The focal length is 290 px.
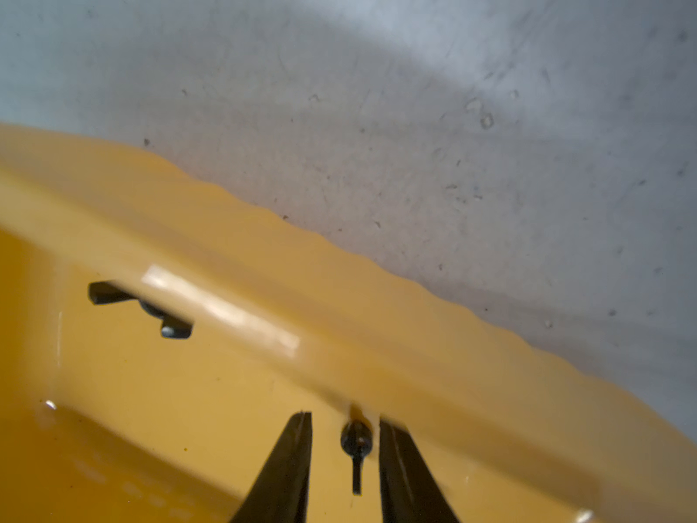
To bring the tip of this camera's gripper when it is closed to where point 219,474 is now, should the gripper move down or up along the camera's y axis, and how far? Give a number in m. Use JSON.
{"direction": "down", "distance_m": 0.037}

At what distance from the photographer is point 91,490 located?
128 millimetres

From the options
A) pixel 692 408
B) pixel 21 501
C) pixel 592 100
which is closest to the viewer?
pixel 592 100

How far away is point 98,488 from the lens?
0.13 metres

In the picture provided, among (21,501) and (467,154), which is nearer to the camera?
(467,154)

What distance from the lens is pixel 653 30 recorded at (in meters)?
0.07

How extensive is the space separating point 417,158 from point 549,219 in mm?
40

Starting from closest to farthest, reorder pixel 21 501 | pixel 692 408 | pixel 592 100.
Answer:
pixel 592 100
pixel 692 408
pixel 21 501

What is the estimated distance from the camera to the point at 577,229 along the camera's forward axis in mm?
83

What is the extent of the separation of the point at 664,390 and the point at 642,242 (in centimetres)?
4.8

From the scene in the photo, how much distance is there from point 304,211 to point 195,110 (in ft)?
0.14

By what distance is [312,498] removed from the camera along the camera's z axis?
0.410ft

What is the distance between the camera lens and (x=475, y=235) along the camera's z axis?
8.7cm

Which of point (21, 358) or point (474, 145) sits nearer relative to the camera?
point (474, 145)

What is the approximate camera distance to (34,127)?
92mm

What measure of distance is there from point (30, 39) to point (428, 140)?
0.12 meters

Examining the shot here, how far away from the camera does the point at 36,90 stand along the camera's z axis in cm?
9.0

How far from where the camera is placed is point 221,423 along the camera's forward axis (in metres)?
0.12

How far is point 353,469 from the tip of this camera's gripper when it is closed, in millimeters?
23

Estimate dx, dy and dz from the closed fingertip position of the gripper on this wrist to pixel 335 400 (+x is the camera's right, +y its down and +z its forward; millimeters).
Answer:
(-5, -3, 12)

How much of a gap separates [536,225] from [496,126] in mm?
29

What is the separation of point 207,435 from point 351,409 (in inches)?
2.54

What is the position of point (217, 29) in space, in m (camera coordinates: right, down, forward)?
(-0.036, -0.059, 0.079)

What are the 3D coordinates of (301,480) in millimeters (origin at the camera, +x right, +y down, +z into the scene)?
(-13, 55, 78)

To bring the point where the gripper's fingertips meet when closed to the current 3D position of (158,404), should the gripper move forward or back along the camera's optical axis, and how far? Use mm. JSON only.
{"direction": "forward", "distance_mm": 26}

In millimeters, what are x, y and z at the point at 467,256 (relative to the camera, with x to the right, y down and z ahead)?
(36, -1, 89)
